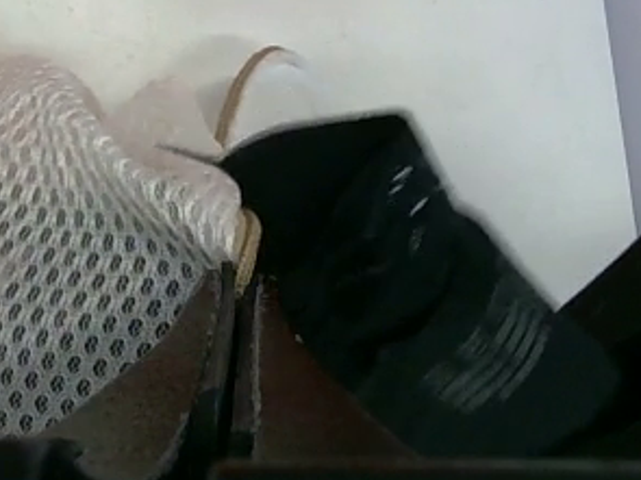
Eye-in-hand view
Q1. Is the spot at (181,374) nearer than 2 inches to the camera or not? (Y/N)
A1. N

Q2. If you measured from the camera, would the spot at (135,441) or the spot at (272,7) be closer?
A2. the spot at (135,441)

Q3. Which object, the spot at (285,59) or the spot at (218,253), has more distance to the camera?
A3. the spot at (285,59)

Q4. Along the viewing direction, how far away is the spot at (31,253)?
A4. about 6.8 inches

